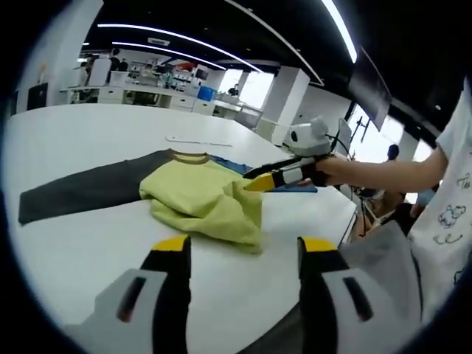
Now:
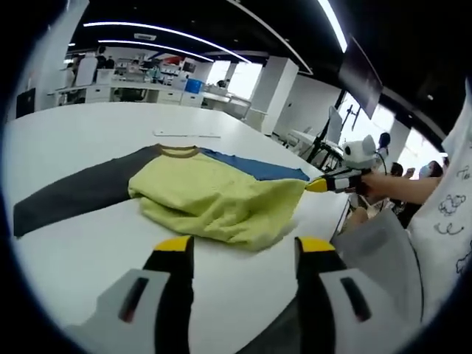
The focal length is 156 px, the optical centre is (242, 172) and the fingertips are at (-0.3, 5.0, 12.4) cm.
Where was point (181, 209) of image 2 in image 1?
[190, 214]
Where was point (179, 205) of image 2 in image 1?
[189, 210]
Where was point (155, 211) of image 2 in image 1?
[165, 213]
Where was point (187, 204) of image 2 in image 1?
[197, 209]
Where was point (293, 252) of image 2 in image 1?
[296, 252]
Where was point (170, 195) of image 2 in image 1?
[180, 200]
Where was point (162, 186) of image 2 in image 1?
[173, 190]
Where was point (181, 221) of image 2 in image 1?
[190, 224]
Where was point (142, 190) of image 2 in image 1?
[153, 192]
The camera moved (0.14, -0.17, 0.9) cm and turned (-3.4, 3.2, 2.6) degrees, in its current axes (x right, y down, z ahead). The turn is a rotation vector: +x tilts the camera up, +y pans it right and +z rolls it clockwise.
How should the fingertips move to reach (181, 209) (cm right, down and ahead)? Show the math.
In image 1: (190, 214)
Lens distortion: small
Without the rotation = (190, 214) rotated by (3.4, -3.2, -2.6) degrees = (183, 207)
Shift in x = 183 - 181 = 2 px, too small to triangulate
Depth by eye ≈ 23.0 cm
Right of the camera ≈ -9.9 cm
Down from the camera ≈ 5.9 cm
Offset = (right, down, depth) - fingertips = (-9.9, 5.9, 23.0) - (-0.3, 5.0, 12.4) = (-9.6, 0.9, 10.6) cm
Between the fingers? no
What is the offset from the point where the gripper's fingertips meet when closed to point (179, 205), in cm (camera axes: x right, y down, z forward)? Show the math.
In image 1: (189, 210)
Lens distortion: small
Without the rotation = (189, 210) rotated by (3.4, -3.2, -2.6) degrees = (181, 204)
Shift in x = 181 - 179 = 2 px, too small to triangulate
Depth by eye ≈ 23.0 cm
Right of the camera ≈ -10.1 cm
Down from the camera ≈ 5.2 cm
Offset = (right, down, depth) - fingertips = (-10.1, 5.2, 23.0) - (-0.3, 5.0, 12.4) = (-9.8, 0.2, 10.6) cm
Between the fingers? no
